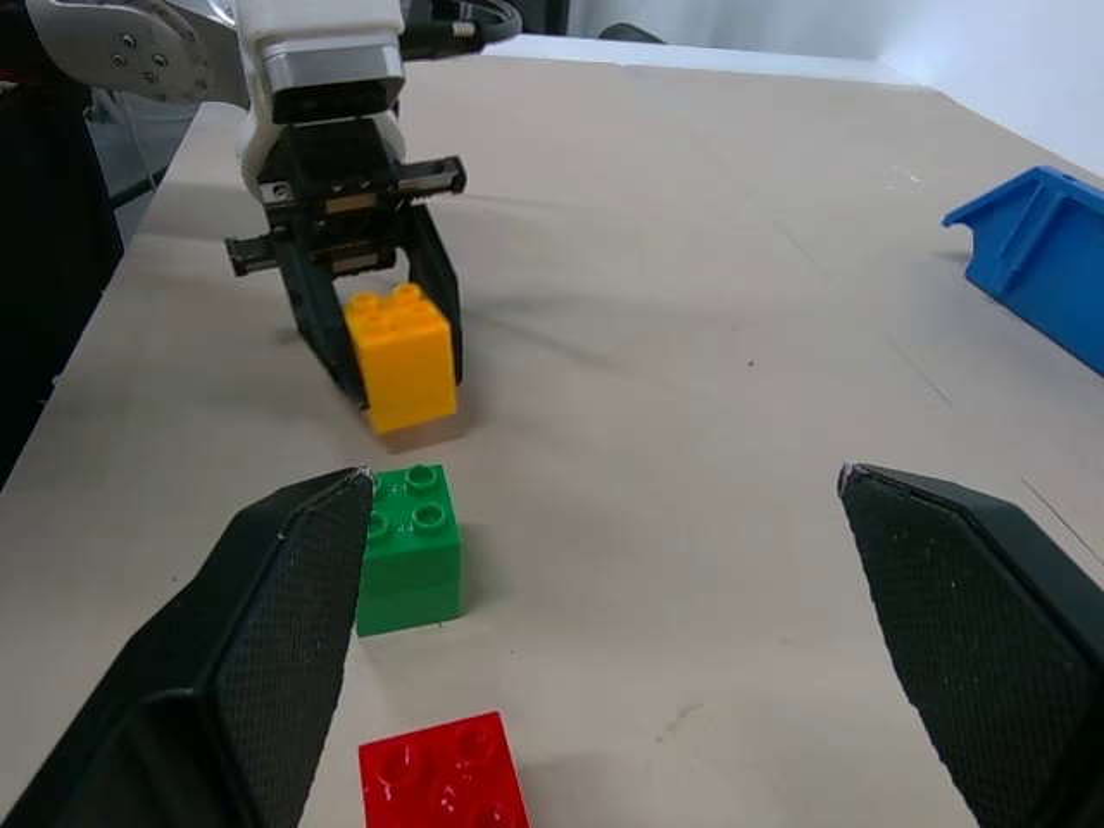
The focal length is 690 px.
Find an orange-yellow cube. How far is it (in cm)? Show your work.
Position in the image: (401, 332)
Endpoints: (391, 296), (421, 422)
Span in pixels = sqrt((421 - 391)**2 + (422 - 296)**2) = 130 px
True span ~ 4.4 cm
Distance from the camera = focal length * true span / span in pixels = 690 * 4.4 / 130 = 23.4 cm
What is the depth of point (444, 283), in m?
0.249
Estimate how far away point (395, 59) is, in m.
0.202
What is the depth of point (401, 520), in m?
0.179
